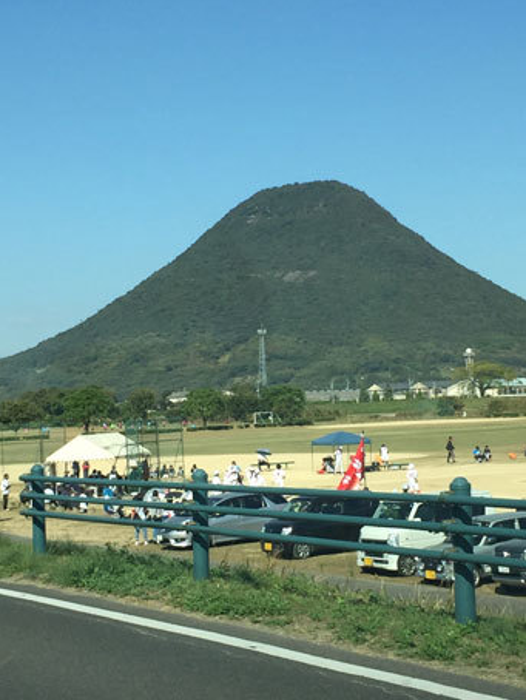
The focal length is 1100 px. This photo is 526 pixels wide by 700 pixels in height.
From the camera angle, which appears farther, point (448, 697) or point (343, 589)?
point (343, 589)

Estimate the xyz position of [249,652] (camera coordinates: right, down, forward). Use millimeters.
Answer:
(-95, 2067, 7558)

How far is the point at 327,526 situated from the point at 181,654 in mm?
12418

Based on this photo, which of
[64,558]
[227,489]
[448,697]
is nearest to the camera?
[448,697]

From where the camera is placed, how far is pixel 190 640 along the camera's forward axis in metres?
8.00

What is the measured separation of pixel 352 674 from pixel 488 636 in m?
1.19

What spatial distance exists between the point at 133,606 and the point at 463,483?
3238 mm

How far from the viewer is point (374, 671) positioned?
22.9ft

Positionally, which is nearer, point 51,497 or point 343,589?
point 343,589

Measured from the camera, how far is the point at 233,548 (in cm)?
1974

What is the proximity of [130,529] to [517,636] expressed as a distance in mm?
20127

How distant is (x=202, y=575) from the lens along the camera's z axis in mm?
10183

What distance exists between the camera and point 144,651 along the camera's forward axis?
7717mm

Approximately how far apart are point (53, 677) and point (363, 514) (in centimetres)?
1482

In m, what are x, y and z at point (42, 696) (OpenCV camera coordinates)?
(-1.31, 2.06, 6.60)

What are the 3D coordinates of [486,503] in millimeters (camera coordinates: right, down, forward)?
(1567, 1076, 7748)

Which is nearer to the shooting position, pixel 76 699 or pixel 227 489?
pixel 76 699

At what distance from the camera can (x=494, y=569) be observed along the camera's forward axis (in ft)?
52.3

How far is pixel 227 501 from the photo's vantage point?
82.7 ft

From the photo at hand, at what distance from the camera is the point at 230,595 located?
30.3ft

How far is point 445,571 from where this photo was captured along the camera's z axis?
42.5ft

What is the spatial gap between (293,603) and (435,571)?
4761mm

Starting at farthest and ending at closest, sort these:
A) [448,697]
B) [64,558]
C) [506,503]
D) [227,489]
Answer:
[64,558] > [227,489] > [506,503] > [448,697]
